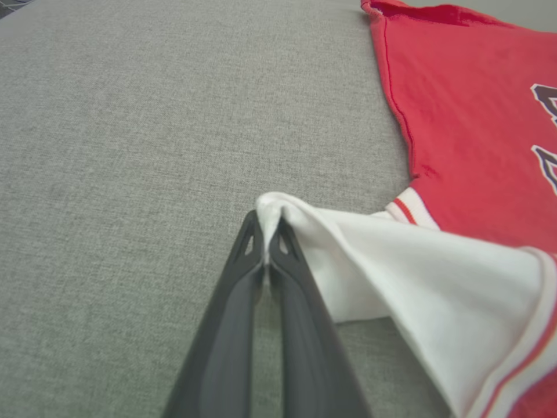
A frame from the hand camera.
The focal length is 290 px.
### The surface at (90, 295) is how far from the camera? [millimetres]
about 108 mm

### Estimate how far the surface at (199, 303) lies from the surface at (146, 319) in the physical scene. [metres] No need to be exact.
about 0.02 m

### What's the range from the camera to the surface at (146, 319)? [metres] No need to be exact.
about 0.11 m

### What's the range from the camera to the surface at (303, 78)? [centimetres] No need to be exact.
about 20 cm

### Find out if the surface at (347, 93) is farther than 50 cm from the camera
nope

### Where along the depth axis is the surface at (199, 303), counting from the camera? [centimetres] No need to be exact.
about 11 cm

